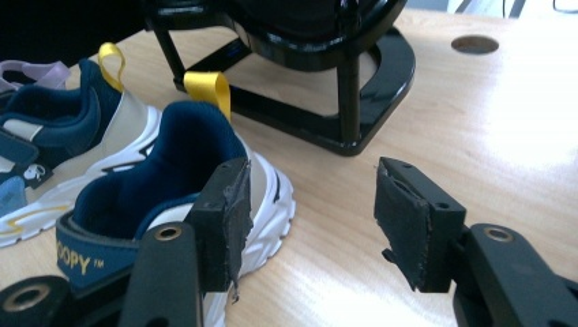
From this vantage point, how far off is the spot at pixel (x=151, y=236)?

~6.6 cm.

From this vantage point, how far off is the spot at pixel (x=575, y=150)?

~22.8 cm.

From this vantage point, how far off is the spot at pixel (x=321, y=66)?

~20.0 cm.

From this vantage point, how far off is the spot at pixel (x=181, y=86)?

~37.5 cm.

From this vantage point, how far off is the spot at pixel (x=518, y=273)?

~5.4 cm.

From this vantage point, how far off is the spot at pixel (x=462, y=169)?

~23.3 cm.

